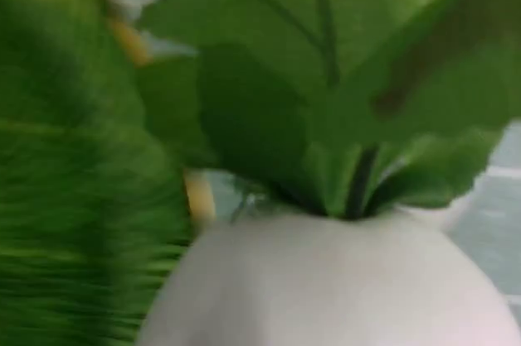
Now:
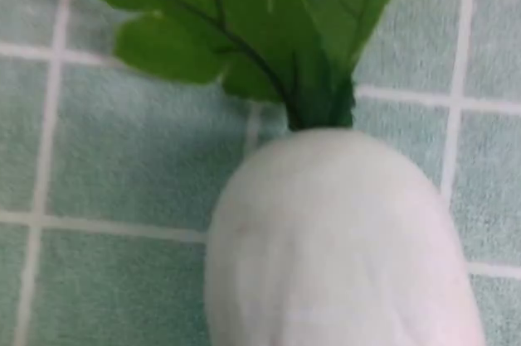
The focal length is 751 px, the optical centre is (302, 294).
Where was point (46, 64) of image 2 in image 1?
out of view
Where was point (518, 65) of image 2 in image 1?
out of view
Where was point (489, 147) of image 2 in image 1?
out of view
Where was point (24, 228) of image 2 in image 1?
out of view
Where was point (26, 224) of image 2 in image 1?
out of view
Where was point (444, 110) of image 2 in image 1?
out of view
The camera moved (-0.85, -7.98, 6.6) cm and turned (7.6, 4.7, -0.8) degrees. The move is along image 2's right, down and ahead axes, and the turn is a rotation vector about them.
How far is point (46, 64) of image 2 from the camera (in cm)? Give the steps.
Match in image 1: out of view, so can't triangulate
Estimated depth ≈ 18.6 cm
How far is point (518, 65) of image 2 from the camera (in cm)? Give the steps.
Match in image 1: out of view, so can't triangulate
Estimated depth ≈ 18.9 cm
